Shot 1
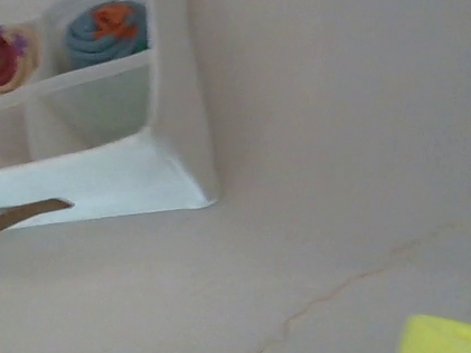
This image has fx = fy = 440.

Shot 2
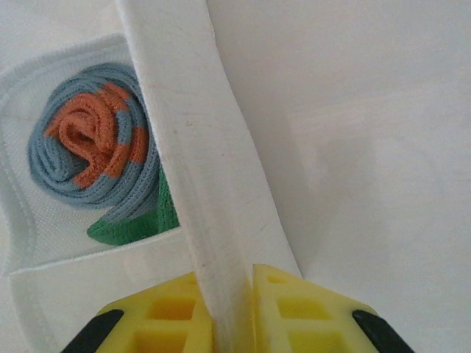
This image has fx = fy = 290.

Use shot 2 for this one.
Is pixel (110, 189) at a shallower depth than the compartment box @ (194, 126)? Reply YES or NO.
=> NO
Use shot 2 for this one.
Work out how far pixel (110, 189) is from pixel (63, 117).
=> It comes to 3.0 cm.
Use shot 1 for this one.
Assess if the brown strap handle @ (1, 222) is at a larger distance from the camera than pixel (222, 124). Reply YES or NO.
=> NO
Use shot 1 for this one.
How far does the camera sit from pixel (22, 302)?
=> It's roughly 28.6 cm from the lens.
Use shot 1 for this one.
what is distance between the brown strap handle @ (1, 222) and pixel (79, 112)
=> roughly 8.2 cm
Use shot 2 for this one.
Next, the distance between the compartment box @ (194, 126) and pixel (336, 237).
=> 11.4 cm or so.
